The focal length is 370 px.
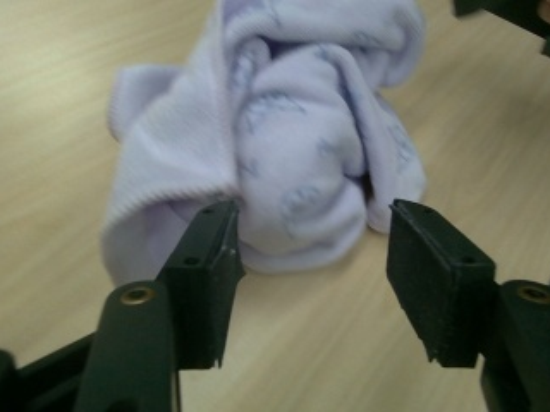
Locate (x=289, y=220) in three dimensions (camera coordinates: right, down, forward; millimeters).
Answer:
(7, 7, 179)

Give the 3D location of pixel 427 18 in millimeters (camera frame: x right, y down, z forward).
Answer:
(172, -214, 419)

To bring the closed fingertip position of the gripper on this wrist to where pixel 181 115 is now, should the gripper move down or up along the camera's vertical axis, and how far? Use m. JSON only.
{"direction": "up", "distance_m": 0.047}

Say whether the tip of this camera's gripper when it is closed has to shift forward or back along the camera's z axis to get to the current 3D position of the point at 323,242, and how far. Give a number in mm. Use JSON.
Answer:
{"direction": "forward", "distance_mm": 97}

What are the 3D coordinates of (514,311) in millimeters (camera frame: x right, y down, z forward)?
(40, 18, 62)

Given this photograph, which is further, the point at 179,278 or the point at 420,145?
the point at 420,145

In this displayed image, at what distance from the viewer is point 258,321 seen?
20.1cm

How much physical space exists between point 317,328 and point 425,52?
0.31 metres

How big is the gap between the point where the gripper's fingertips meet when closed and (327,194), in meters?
0.08

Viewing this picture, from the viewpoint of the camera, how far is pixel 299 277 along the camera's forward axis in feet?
0.72

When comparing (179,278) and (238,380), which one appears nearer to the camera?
(179,278)

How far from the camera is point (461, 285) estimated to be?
0.228ft

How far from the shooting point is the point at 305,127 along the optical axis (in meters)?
0.18

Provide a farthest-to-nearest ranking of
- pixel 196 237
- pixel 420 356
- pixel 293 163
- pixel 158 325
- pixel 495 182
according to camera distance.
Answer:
1. pixel 495 182
2. pixel 420 356
3. pixel 293 163
4. pixel 196 237
5. pixel 158 325

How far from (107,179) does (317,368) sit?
0.558 feet

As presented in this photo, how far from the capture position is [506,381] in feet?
0.21

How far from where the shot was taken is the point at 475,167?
29.1 centimetres

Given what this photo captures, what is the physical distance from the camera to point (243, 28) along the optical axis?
0.18 metres

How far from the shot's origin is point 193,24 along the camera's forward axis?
0.35 metres

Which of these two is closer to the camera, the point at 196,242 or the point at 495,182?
the point at 196,242

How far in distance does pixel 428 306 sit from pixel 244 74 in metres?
0.14

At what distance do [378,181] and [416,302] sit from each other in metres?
0.14

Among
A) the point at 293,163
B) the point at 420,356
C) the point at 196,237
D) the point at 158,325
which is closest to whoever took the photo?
the point at 158,325

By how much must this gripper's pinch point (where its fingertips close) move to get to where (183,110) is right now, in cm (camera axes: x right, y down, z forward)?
(-5.0, -4.9, 4.8)

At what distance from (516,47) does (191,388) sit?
468mm

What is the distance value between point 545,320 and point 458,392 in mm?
164

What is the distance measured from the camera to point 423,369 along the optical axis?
19.7cm
